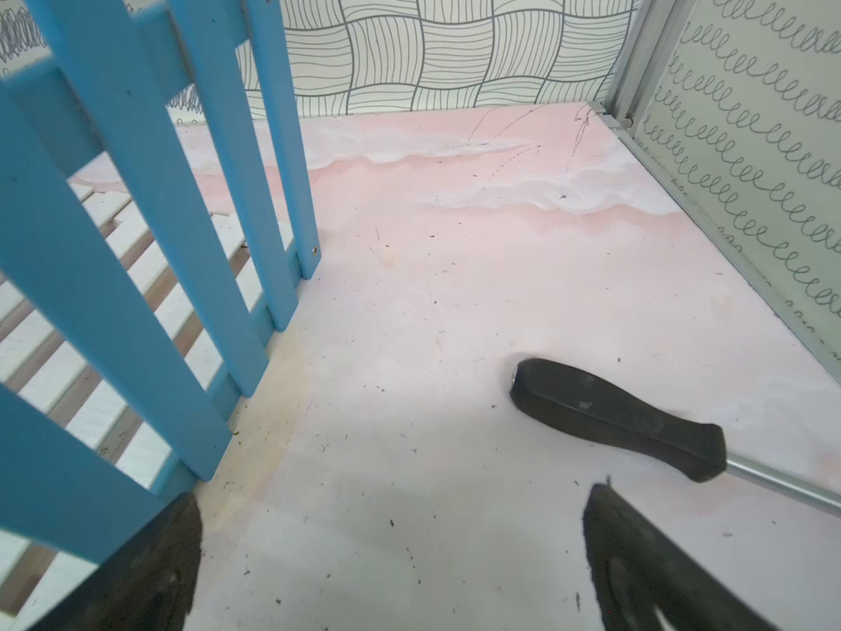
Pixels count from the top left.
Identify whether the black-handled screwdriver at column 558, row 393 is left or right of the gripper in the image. The black-handled screwdriver at column 558, row 393? right.
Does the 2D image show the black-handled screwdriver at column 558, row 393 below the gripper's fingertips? No.
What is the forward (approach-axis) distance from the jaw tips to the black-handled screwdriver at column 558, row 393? 7.6 centimetres forward.
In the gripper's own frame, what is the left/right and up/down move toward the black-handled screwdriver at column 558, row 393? It's 7.6 centimetres right and 3.0 centimetres down.
